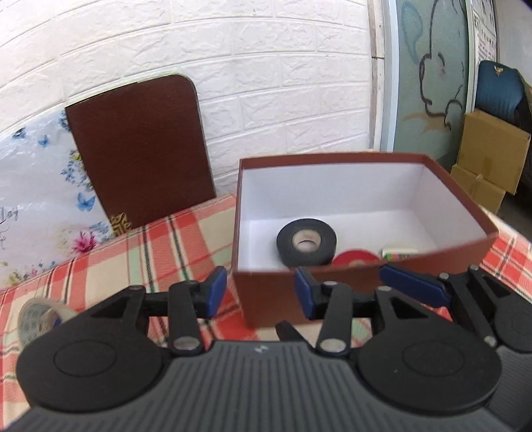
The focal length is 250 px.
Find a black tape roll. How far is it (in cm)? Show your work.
Location: (305, 242)
Opposite edges: (276, 243), (336, 240)
Apparent size = sqrt((336 - 276)^2 + (243 - 240)^2) = 60 px
Physical size ≈ 7.3 cm
Distance from the camera = focal length * physical size / apparent size = 250 * 7.3 / 60 = 30.4 cm
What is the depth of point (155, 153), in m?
0.36
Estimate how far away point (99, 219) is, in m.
0.36
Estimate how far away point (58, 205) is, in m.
0.30
